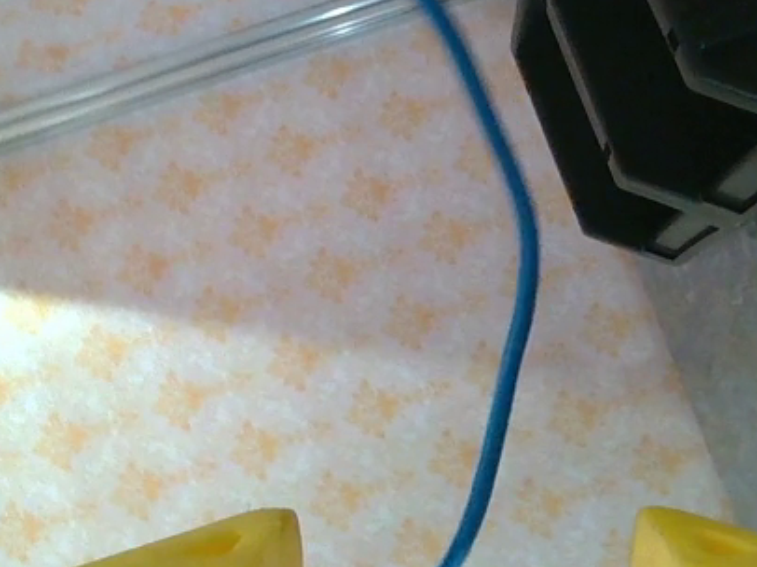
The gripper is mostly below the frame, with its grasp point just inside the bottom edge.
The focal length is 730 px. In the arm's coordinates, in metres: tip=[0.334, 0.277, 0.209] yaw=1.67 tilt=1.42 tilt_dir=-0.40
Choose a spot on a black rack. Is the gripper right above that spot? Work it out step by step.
Black rack: pixel (707, 49)
Going straight down, the gripper lands: right of the image
Error right in the image ≈ -0.087 m
Error up in the image ≈ -0.141 m
Image right, in the arm's axes = (cos(yaw), sin(yaw)) = (cos(1.67), sin(1.67)) = (-0.099, 0.995)
Image up, in the arm's axes = (-sin(yaw), cos(yaw)) = (-0.995, -0.099)
Move = error right * image right + error up * image up = -0.087 * (-0.099, 0.995) + (-0.141) * (-0.995, -0.099) = (0.149, -0.073) m
Target = tip + move = (0.334, 0.277) + (0.149, -0.073) = (0.483, 0.204) m
Length of the move = sqrt(0.149^2 + (-0.073)^2) = 0.166 m
Lined up (within 0.02 m)? 0.166 >= 0.02, so no
